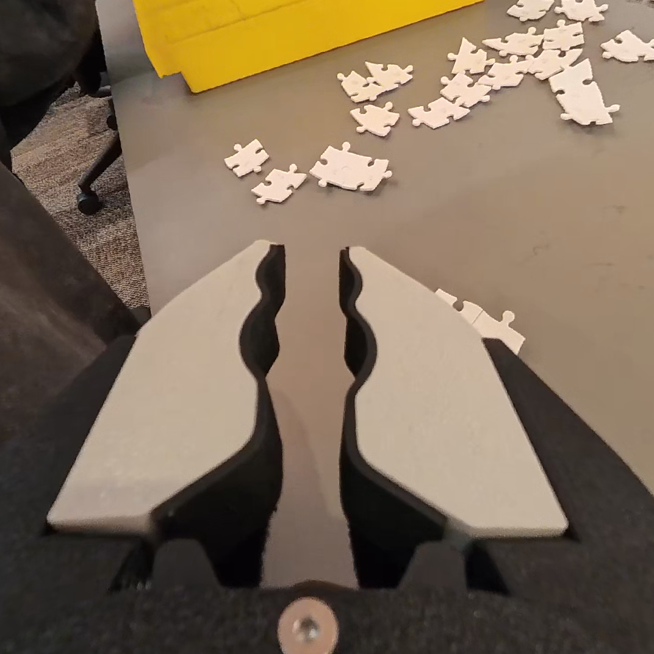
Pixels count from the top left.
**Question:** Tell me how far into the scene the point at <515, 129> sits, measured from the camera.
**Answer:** 32.3 centimetres

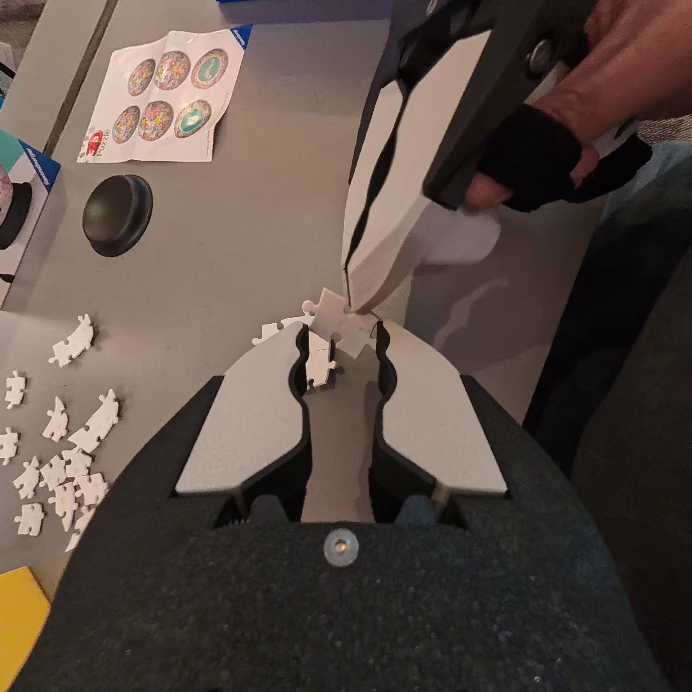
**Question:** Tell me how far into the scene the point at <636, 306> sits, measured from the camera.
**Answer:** 17.6 centimetres

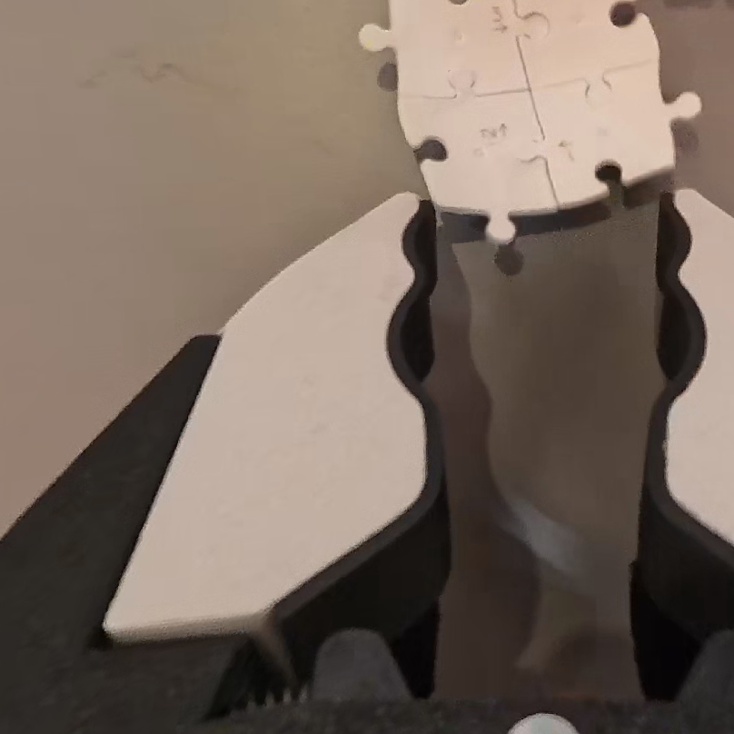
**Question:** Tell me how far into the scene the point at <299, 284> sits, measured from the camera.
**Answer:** 10.6 centimetres

